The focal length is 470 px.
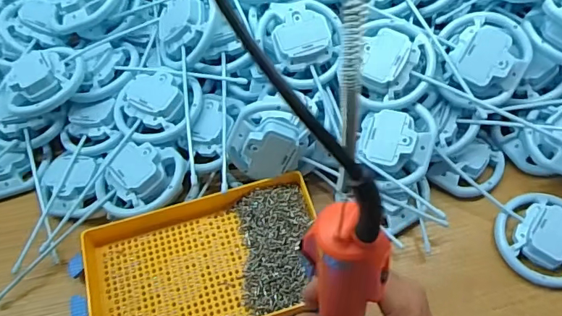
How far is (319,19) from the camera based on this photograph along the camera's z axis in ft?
1.768

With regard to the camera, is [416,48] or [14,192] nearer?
[416,48]

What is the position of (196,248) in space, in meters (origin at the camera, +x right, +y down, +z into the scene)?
(-0.092, 0.099, 0.512)

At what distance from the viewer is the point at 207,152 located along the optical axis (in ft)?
1.783

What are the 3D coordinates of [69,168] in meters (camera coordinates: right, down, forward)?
(-0.246, 0.012, 0.553)

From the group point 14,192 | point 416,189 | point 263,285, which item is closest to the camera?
point 263,285

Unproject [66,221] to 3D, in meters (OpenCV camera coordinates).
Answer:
(-0.229, 0.069, 0.505)

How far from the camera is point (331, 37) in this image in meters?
0.537

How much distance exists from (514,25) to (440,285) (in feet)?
0.966

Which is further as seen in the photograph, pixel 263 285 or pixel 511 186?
pixel 511 186

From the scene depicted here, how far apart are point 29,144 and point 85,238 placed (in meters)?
0.159

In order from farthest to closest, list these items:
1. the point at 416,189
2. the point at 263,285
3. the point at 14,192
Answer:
the point at 14,192, the point at 416,189, the point at 263,285

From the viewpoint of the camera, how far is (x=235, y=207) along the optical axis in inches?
20.91

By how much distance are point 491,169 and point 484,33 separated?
0.157m

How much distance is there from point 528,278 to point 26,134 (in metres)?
0.594

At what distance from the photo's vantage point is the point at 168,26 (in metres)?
0.583

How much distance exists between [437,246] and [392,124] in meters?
0.148

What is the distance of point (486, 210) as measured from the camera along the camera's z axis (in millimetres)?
533

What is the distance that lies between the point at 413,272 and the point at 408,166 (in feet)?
0.379

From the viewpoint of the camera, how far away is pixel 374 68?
0.510 metres

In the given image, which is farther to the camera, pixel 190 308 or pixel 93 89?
pixel 93 89

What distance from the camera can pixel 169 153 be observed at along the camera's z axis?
535 mm

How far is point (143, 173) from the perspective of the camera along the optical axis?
0.513 m
